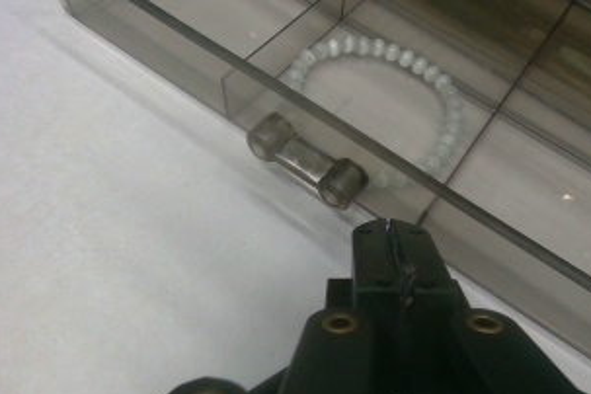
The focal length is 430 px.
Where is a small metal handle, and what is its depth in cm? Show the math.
Position in the image: (334, 178)
Opposite edges: (256, 125), (358, 194)
Apparent span = sqrt((358 - 256)^2 + (194 - 125)^2) = 123 px
Physical span ≈ 3.5 cm
Depth = focal length * physical span / apparent span = 430 * 3.5 / 123 = 12.2 cm
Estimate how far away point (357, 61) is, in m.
0.162
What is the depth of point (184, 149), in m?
0.133
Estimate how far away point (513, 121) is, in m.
0.157
